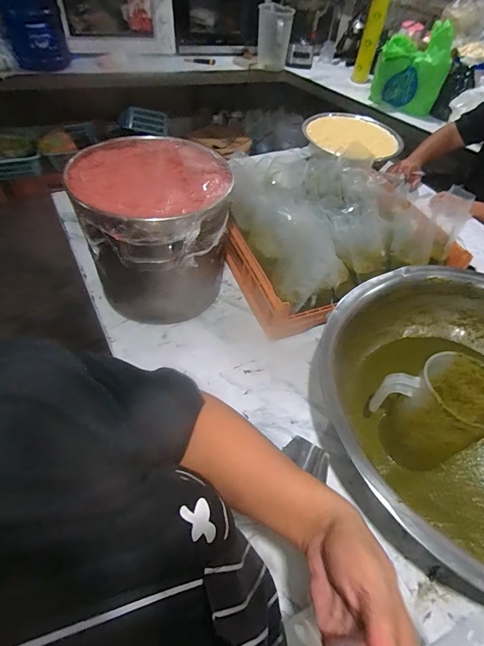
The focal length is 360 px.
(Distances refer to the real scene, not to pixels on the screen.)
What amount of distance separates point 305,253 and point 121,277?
0.375 metres

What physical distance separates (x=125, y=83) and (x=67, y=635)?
224.1cm

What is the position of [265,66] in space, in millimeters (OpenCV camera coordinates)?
(144, -1572, 2156)

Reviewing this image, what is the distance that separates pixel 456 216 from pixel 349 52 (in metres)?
1.989

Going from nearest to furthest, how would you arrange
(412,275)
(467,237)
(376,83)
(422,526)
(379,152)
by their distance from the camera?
(422,526)
(412,275)
(467,237)
(379,152)
(376,83)

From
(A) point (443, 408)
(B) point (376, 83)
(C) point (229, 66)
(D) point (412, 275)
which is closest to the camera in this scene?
(A) point (443, 408)

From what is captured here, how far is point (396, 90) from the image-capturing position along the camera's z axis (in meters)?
1.894

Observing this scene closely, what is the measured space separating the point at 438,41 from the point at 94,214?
2.106 meters

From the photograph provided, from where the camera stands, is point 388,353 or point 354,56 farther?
point 354,56

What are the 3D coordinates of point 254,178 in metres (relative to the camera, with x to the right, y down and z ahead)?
(0.034, -0.359, 0.889)

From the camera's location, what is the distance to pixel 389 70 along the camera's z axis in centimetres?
187.9

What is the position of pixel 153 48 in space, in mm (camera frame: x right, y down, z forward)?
(-512, -1599, 2073)

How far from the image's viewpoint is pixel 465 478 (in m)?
0.626

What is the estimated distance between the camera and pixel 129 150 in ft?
2.438

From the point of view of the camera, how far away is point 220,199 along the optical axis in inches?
25.54

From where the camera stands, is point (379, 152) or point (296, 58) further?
point (296, 58)

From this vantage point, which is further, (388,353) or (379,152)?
(379,152)

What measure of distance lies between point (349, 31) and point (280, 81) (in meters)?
0.608

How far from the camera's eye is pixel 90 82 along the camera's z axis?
6.117 ft

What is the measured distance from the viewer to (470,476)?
0.629m

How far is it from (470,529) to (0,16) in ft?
7.562

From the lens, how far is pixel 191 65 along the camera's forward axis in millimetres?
2065

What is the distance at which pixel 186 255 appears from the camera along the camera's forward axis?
67.5 cm
